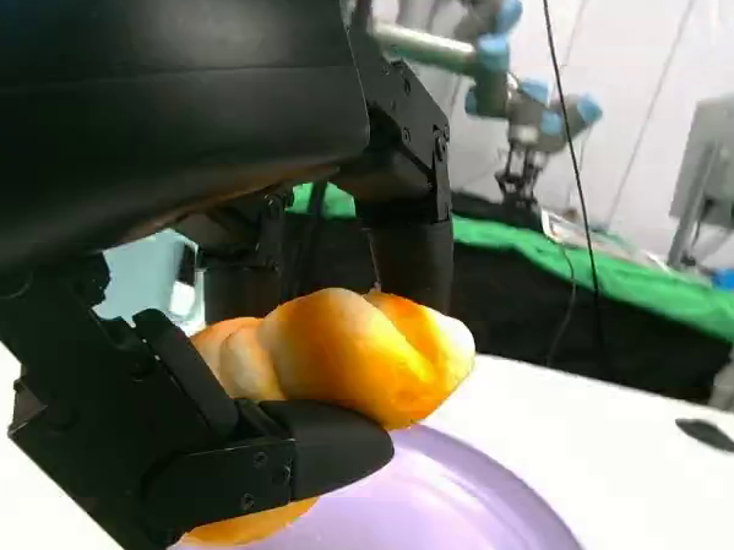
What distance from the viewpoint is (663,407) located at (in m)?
0.500

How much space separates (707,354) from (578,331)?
0.629 feet

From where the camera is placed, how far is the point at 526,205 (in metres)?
1.263

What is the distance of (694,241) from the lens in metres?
1.221

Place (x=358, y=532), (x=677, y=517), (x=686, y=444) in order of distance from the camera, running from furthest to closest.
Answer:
(x=686, y=444)
(x=677, y=517)
(x=358, y=532)

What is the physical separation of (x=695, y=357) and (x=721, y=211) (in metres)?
0.665

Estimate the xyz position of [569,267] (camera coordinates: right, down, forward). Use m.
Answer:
(0.318, -0.012, 0.752)

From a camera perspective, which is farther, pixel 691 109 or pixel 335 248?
pixel 691 109

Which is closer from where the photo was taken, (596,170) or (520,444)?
(520,444)

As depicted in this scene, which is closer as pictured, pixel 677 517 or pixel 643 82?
pixel 677 517

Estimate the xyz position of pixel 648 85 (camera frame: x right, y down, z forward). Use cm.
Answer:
(103.6, -70.2, 174.7)

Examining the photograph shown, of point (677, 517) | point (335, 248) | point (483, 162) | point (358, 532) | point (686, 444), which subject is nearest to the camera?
point (358, 532)

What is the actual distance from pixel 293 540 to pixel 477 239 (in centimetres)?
62.4

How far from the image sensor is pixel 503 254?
769 millimetres

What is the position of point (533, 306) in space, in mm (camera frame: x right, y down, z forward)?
(263, 51, 757)

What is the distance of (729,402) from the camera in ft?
2.342

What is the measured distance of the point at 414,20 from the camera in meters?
1.328

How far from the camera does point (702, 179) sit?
1199 millimetres

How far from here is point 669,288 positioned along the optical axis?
735 millimetres

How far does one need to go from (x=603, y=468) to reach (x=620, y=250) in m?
0.806

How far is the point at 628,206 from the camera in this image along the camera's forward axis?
184.1cm

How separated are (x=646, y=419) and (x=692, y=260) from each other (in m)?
1.023

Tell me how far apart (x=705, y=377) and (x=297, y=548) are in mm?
742
